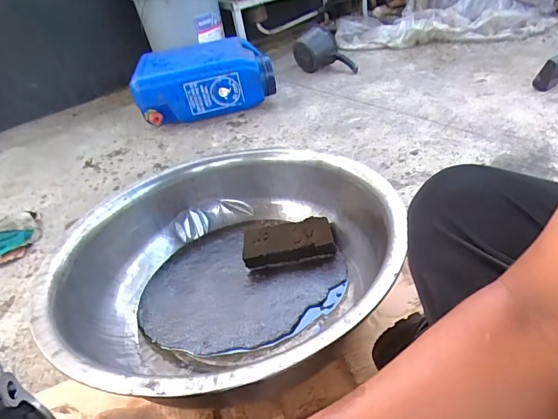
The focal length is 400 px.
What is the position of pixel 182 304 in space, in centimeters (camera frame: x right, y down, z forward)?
(-15.7, 15.6, 66.0)

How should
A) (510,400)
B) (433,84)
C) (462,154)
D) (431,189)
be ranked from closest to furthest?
(510,400) → (431,189) → (462,154) → (433,84)

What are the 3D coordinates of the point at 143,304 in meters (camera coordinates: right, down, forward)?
(-0.224, 0.157, 0.675)

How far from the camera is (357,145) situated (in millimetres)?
1017

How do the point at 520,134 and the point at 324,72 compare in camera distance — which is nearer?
the point at 520,134

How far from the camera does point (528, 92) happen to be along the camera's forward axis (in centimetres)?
108.8

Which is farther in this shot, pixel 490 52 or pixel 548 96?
pixel 490 52

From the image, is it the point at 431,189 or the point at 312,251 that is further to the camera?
the point at 312,251

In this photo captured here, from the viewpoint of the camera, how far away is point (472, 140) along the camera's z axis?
0.94 m

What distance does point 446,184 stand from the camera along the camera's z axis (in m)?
0.42

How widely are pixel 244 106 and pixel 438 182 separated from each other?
0.94 m

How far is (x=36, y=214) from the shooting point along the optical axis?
3.231 feet

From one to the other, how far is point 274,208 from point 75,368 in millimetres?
455

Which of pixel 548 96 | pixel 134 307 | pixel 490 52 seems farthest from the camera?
pixel 490 52

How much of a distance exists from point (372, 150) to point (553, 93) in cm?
56.2

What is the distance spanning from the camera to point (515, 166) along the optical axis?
833mm

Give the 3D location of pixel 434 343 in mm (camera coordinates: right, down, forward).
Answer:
(121, 104, 300)

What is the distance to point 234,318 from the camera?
63.1 centimetres

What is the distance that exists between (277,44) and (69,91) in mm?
903

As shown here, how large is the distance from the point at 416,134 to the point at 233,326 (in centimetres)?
69.8

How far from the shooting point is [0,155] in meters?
1.32

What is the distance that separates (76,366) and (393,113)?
992mm

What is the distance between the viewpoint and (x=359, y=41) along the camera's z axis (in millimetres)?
1710
